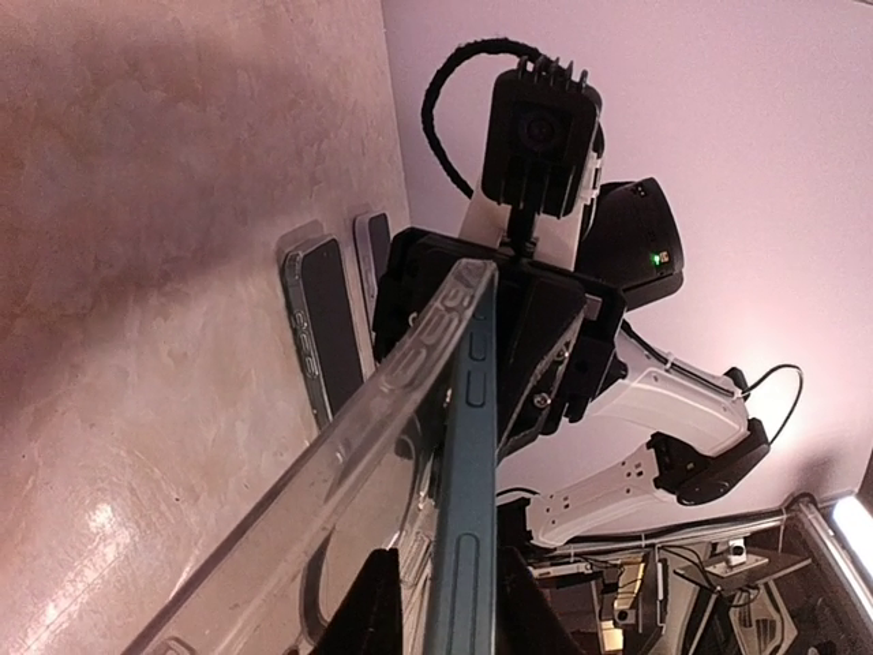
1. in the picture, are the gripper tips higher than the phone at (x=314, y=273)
No.
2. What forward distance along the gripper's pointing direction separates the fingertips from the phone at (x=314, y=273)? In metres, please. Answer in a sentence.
The forward distance from the fingertips along the gripper's axis to the phone at (x=314, y=273) is 0.196 metres.
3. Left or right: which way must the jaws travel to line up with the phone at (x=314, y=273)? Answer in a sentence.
To bring the tool in line with the phone at (x=314, y=273), nudge it left.
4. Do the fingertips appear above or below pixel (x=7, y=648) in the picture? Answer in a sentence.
The fingertips appear above pixel (x=7, y=648) in the picture.
